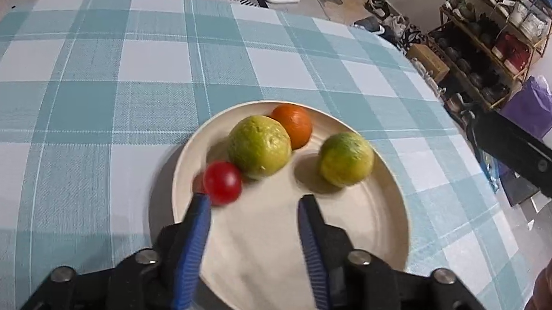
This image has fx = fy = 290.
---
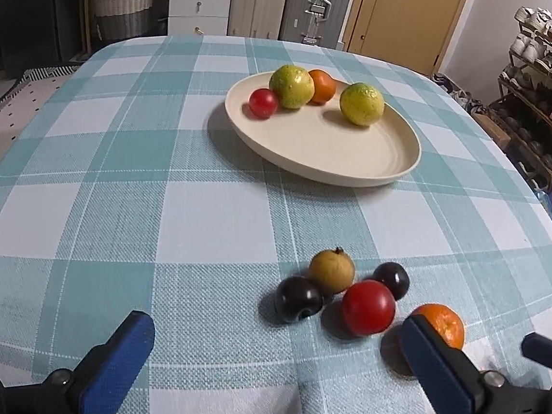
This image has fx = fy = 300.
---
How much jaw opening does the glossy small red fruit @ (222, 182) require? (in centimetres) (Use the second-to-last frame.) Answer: 2.7
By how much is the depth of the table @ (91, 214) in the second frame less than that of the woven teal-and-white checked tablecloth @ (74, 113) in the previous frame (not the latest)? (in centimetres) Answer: 3.8
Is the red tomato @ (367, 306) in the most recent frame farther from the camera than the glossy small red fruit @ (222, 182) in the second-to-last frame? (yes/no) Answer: No.
